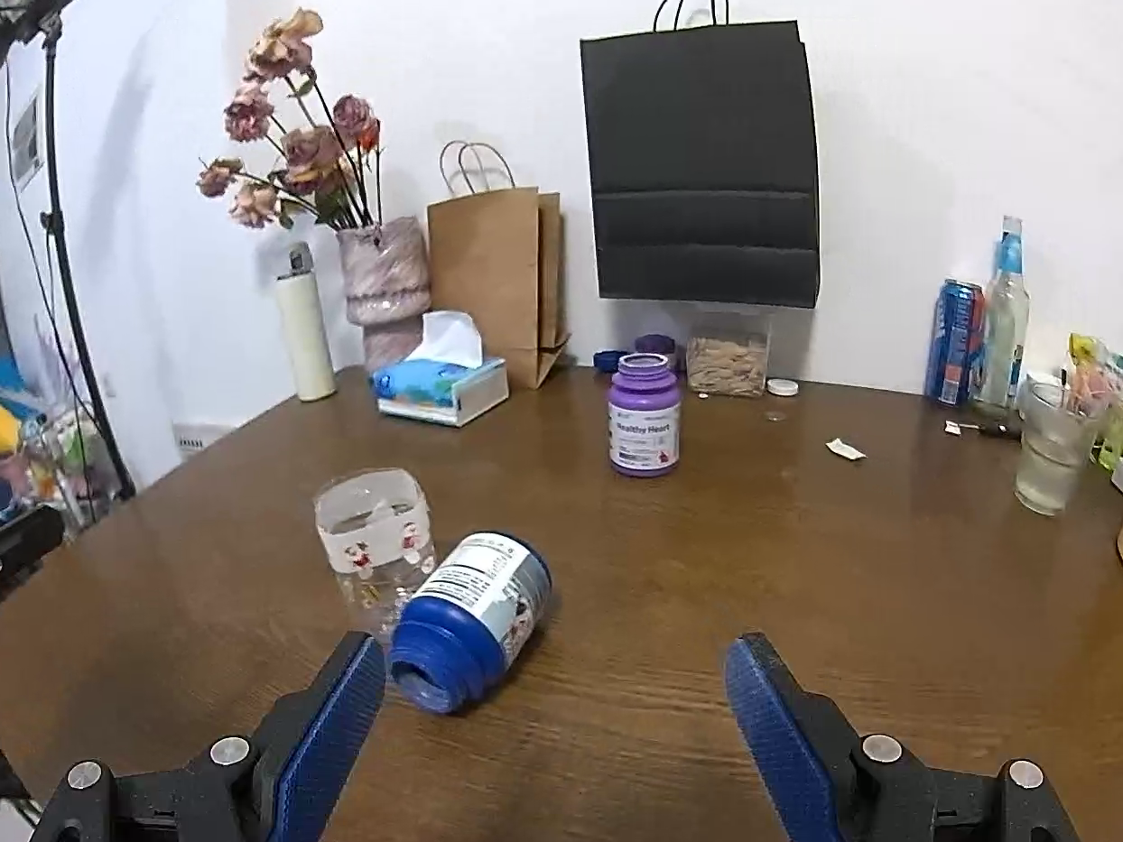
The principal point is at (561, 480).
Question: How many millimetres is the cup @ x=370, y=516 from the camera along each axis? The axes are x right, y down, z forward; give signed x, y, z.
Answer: (-98, 16, 284)

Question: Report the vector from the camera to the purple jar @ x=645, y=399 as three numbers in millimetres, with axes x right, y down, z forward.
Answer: (76, -73, 453)

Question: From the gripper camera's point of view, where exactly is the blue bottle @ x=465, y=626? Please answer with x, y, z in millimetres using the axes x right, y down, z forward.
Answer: (-43, 67, 258)

